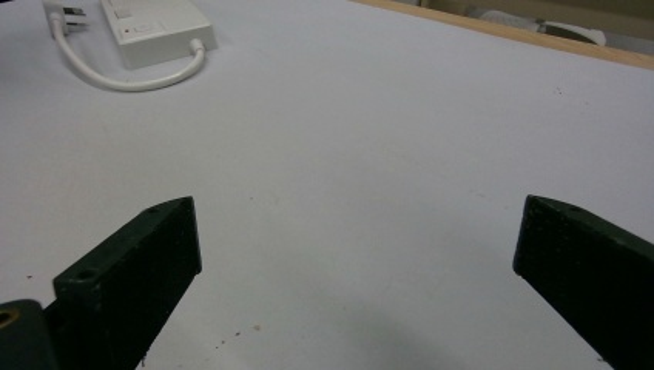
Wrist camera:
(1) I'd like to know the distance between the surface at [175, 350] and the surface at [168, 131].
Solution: about 15.8 cm
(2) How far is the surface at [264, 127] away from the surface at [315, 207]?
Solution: about 8.6 cm
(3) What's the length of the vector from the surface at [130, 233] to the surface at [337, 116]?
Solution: about 19.8 cm
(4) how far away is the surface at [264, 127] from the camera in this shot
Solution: about 24.3 cm
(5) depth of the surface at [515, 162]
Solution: about 21.2 cm
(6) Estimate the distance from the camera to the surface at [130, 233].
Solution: about 7.1 cm
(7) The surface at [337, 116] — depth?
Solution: about 25.2 cm
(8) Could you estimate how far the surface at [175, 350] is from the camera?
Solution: about 13.6 cm
